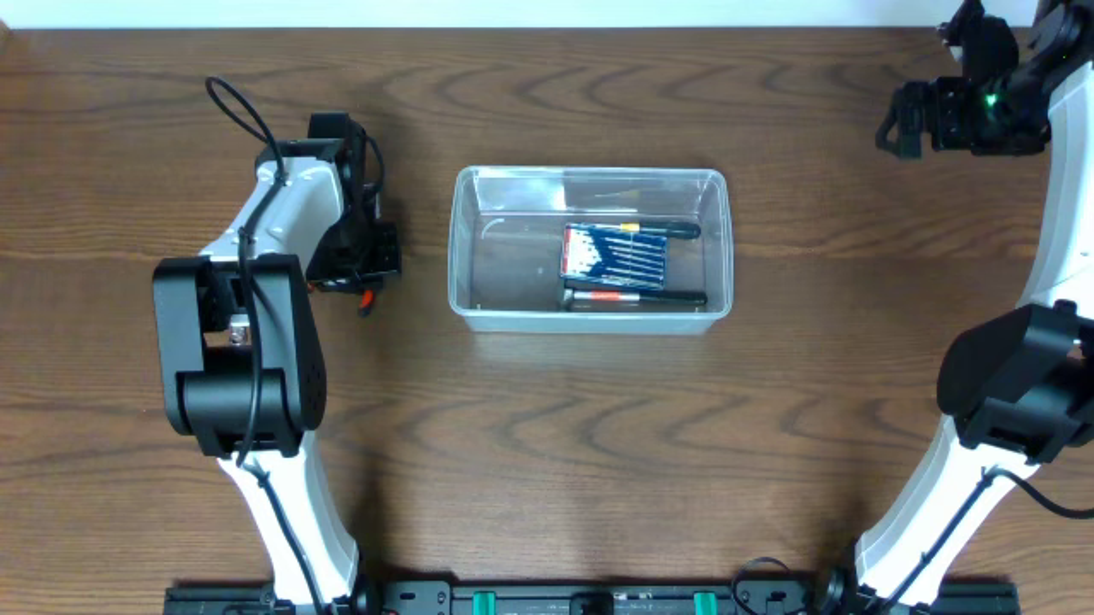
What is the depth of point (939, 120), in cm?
68.9
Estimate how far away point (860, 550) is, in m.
0.692
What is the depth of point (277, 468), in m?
0.566
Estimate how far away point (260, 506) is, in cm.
59.2
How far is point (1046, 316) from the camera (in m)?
0.474
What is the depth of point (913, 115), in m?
0.708
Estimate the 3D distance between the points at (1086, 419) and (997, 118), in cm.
27.4
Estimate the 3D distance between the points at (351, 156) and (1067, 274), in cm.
56.8
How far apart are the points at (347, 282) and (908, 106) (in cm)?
59.0
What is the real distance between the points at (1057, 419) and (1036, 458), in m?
0.037
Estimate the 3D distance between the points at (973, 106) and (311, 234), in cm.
57.3
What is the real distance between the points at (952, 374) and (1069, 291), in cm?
10.5
